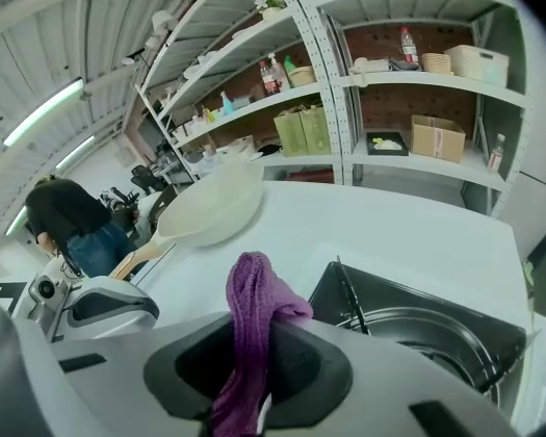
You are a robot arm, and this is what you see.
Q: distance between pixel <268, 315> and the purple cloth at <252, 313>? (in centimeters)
Roughly 1.0 centimeters.
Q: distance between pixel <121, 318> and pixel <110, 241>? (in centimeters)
Roughly 94.7 centimeters.
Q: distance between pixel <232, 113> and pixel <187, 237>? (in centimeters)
Roughly 116.3 centimeters.
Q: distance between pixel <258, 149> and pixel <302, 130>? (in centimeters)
Roughly 65.4 centimeters.
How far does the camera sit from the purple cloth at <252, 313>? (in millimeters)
Roughly 84 millimeters.
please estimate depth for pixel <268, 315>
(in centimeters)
Roughly 8.4 centimeters.
